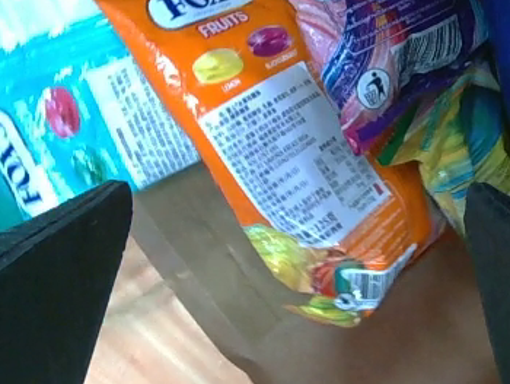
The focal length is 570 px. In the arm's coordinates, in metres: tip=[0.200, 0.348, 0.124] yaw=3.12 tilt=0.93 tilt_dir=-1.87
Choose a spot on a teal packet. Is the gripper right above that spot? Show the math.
Teal packet: at (13, 82)
Where the gripper would land: (219, 170)
Error right in the picture ~ -0.077 m
Error up in the picture ~ 0.033 m
Picture right, in the arm's axes = (cos(yaw), sin(yaw)) = (cos(3.12), sin(3.12)) = (-1.000, 0.022)
Picture up, in the arm's axes = (-sin(yaw), cos(yaw)) = (-0.022, -1.000)
Move = error right * picture right + error up * picture up = -0.077 * (-1.000, 0.022) + 0.033 * (-0.022, -1.000) = (0.076, -0.035) m
Goal = tip + move = (0.200, 0.348) + (0.076, -0.035) = (0.276, 0.313) m
Distance to move = sqrt(0.076**2 + (-0.035)**2) = 0.084 m
Lined up (within 0.02 m)? 0.084 >= 0.02, so no
